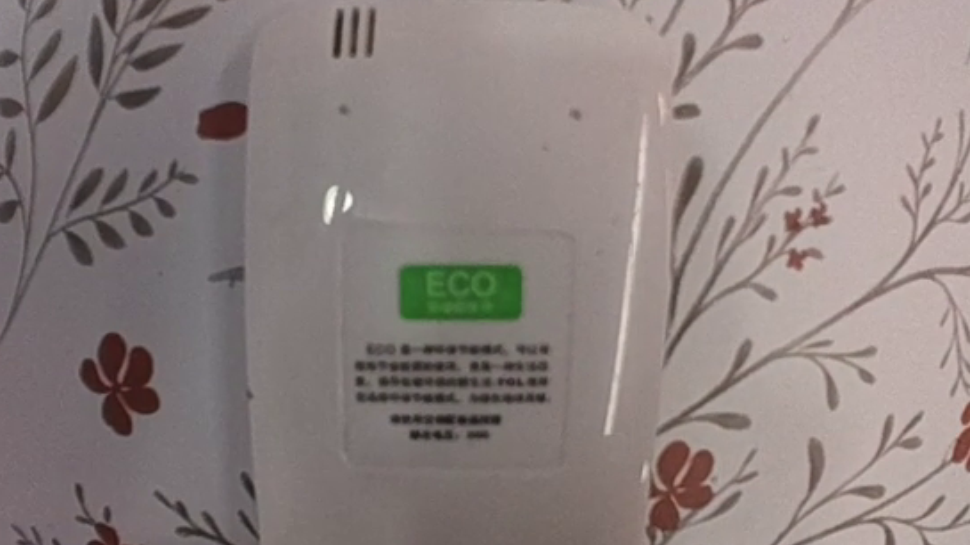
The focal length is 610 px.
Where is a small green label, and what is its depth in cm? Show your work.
Pixel: (436, 291)
Edges: (401, 292), (522, 292)
Size in pixels = 522 - 401 = 121 px
Actual size ≈ 1.5 cm
Distance from the camera = focal length * actual size / size in pixels = 610 * 1.5 / 121 = 7.6 cm
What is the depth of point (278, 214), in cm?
7.3
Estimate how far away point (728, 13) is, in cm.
8.5
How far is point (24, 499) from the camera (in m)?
0.10
